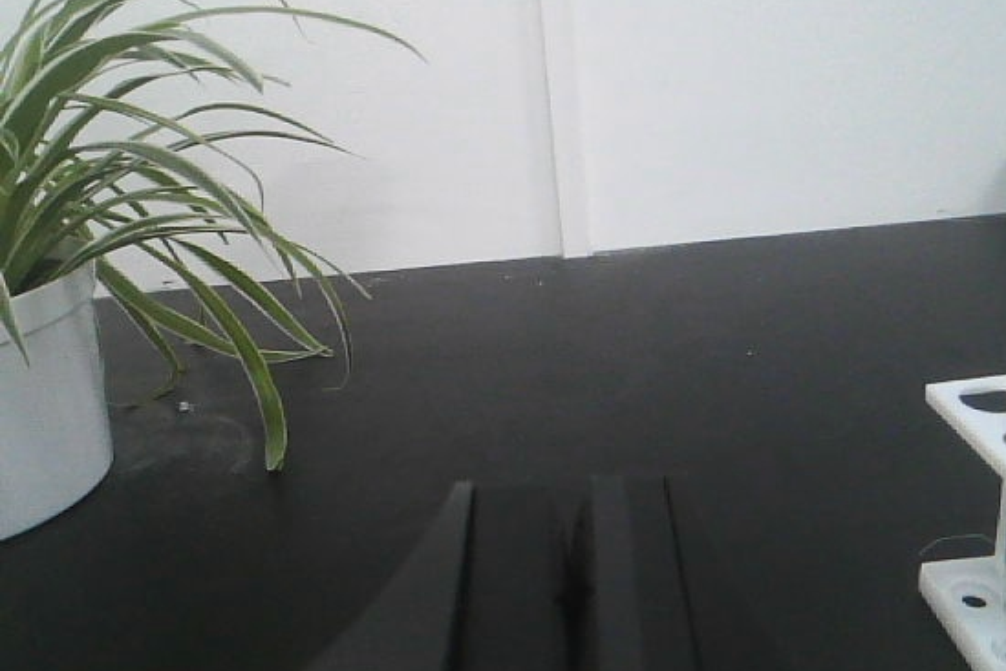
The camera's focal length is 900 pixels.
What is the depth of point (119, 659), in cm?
38.2
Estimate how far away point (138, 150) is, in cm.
40.6
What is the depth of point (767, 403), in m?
0.55
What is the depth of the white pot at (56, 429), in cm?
49.6
